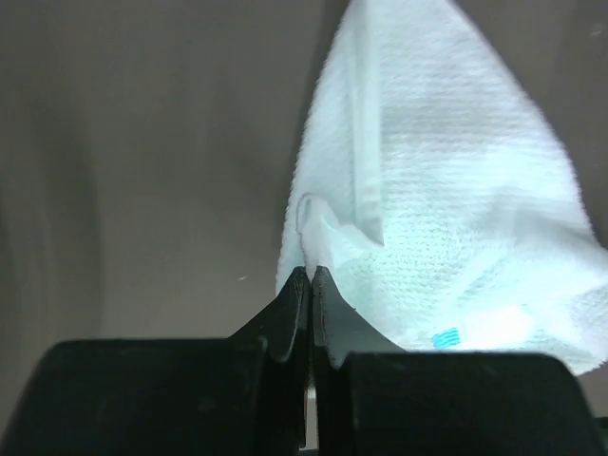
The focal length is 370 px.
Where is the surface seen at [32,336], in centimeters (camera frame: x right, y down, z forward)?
(-14.6, 5.7, 19.4)

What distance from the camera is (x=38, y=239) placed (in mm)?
177

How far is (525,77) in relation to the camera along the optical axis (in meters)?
0.203

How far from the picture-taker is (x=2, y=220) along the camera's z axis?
17.0 cm

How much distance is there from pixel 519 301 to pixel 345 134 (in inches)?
6.40

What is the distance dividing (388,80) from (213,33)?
0.086 metres

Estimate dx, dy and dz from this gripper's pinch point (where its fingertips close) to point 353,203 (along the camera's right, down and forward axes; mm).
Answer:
(23, -32, 49)

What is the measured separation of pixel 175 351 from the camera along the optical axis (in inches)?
1.33

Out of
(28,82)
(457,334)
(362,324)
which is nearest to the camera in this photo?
(362,324)

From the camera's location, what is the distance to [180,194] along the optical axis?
0.184 metres

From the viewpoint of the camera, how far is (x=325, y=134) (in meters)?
0.187

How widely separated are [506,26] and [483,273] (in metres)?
0.137

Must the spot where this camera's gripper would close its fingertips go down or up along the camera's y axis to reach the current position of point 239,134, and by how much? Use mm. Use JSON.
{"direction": "up", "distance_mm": 65}

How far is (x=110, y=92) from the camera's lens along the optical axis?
161mm

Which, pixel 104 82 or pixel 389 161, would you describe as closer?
pixel 104 82

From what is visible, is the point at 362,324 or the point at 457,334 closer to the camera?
the point at 362,324

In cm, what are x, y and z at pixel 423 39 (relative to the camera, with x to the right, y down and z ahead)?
(5.7, -9.4, 18.2)

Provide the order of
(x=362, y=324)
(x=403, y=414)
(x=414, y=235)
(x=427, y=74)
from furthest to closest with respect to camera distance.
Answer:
(x=414, y=235) > (x=427, y=74) > (x=362, y=324) > (x=403, y=414)

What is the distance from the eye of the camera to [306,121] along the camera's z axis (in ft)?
0.606

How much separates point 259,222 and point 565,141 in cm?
19.2

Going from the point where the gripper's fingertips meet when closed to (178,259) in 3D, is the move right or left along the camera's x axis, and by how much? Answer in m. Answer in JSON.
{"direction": "left", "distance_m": 0.070}

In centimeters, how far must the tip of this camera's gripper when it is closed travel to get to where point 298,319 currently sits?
5.8

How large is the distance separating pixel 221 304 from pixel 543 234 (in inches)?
7.85

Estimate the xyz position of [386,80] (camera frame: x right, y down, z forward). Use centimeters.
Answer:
(3.9, -7.4, 18.5)

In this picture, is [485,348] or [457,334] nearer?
[485,348]

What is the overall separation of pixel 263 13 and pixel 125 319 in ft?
0.559

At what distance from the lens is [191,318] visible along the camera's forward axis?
0.692 ft
